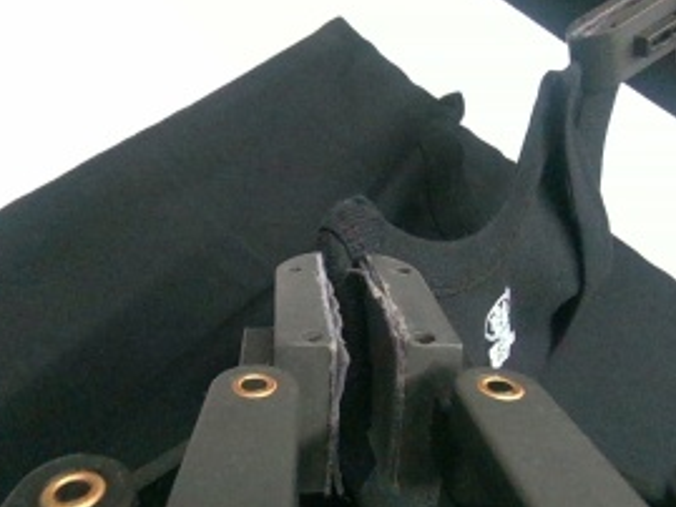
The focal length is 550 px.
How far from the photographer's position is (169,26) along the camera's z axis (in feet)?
0.991

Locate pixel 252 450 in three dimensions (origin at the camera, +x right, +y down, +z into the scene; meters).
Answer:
(-0.009, 0.022, 0.058)

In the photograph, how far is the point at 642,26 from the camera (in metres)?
0.216

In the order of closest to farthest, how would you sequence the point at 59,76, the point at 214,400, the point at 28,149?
the point at 214,400, the point at 28,149, the point at 59,76

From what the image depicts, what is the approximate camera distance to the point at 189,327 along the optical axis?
193 millimetres

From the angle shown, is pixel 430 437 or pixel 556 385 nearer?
pixel 430 437

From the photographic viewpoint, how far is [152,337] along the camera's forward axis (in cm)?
18.5

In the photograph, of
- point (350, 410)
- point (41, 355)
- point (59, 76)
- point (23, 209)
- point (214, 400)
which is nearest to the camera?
point (214, 400)

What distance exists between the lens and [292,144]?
0.900 ft

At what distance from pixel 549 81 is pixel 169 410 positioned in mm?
186

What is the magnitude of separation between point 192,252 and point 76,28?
0.150 metres

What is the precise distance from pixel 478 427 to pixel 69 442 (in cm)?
13.6

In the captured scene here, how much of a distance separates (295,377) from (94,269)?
0.138 m

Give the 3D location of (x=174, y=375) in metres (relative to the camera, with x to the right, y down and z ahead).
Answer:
(-0.056, 0.042, 0.180)

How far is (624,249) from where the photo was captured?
1.111ft

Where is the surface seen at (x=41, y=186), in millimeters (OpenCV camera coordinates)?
(-115, -26, 201)

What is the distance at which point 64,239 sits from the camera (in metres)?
0.192

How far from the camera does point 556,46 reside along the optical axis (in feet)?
1.664

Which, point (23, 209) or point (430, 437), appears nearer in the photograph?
point (430, 437)

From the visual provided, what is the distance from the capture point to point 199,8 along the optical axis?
1.068ft

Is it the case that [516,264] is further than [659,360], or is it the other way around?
[659,360]

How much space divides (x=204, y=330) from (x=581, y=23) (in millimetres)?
188

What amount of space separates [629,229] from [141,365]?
315 millimetres
